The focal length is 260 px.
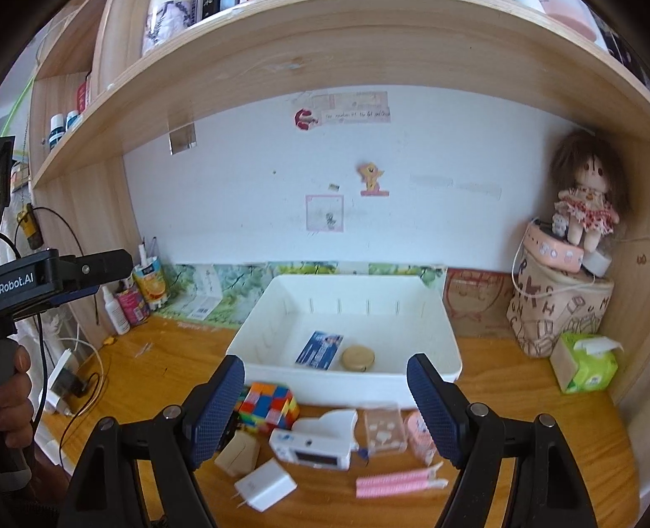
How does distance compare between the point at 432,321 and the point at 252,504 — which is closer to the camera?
the point at 252,504

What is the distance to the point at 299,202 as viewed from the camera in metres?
0.478

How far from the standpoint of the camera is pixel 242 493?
0.553 ft

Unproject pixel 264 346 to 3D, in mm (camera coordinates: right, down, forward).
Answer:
(-107, 145, 431)

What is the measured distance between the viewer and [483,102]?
316mm

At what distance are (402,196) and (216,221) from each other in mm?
391

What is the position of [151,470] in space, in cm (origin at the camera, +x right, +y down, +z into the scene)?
(-24.6, 27.8, 20.7)

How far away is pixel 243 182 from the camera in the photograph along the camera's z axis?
0.483 meters

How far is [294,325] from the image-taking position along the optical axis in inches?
19.67

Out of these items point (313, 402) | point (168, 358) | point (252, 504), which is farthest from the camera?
point (168, 358)

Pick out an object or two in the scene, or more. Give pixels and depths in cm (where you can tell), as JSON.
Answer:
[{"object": "tan round disc", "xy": [357, 357], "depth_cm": 38.8}, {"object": "colour cube", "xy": [270, 405], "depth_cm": 27.3}, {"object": "wooden desk", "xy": [510, 395], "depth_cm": 28.2}, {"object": "clear pink case", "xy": [383, 432]}, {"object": "white charger", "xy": [264, 485], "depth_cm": 17.9}, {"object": "blue card box", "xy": [319, 349], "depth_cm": 38.7}]

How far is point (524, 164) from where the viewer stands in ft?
1.113

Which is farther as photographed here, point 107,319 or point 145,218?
point 145,218

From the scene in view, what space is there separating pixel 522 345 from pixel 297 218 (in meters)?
0.500

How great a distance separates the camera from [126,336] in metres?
0.495

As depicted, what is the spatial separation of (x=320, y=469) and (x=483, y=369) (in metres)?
0.300

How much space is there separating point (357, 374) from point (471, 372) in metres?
0.219

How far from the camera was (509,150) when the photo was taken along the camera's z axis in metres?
0.338
